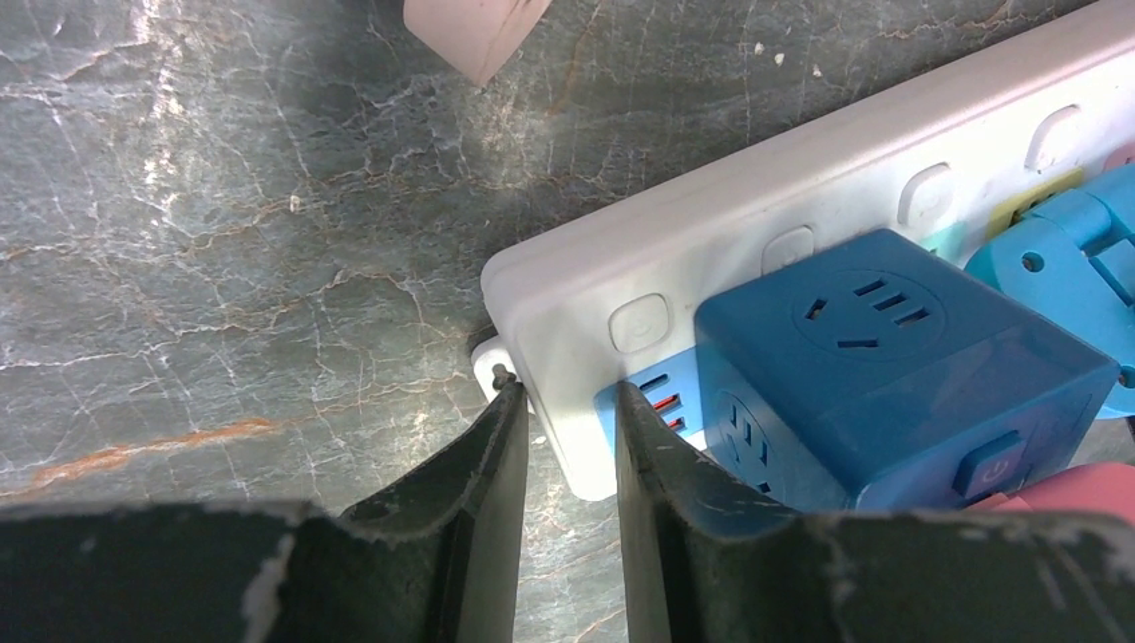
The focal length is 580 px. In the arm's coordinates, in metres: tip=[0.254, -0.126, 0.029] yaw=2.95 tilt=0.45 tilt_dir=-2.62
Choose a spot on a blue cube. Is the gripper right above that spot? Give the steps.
Blue cube: pixel (904, 395)
Going straight down, the gripper lands at: (569, 395)
Gap right in the image ~ 0.047 m
Gap up in the image ~ 0.027 m
Image right, in the arm's axes = (cos(yaw), sin(yaw)) = (cos(2.95), sin(2.95)) = (-0.982, 0.190)
Image up, in the arm's axes = (-sin(yaw), cos(yaw)) = (-0.190, -0.982)
Move = gap right * image right + gap up * image up = 0.047 * (-0.982, 0.190) + 0.027 * (-0.190, -0.982) = (-0.051, -0.018) m
Goal = tip + move = (0.254, -0.126) + (-0.051, -0.018) = (0.203, -0.144) m
Distance to move = sqrt((-0.051)**2 + (-0.018)**2) = 0.054 m
Lined up (within 0.02 m)? 0.054 >= 0.02, so no
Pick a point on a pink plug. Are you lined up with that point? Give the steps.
Pink plug: pixel (1094, 488)
Going straight down, the gripper lands at: (569, 395)
Gap right in the image ~ 0.078 m
Gap up in the image ~ 0.012 m (as if seen from straight overhead; perspective puts the point's pixel below the landing spot)
Image right, in the arm's axes = (cos(yaw), sin(yaw)) = (cos(2.95), sin(2.95)) = (-0.982, 0.190)
Image up, in the arm's axes = (-sin(yaw), cos(yaw)) = (-0.190, -0.982)
Move = gap right * image right + gap up * image up = 0.078 * (-0.982, 0.190) + 0.012 * (-0.190, -0.982) = (-0.079, 0.003) m
Goal = tip + move = (0.254, -0.126) + (-0.079, 0.003) = (0.175, -0.123) m
Distance to move = sqrt((-0.079)**2 + 0.003**2) = 0.079 m
Lined up (within 0.02 m)? 0.079 >= 0.02, so no
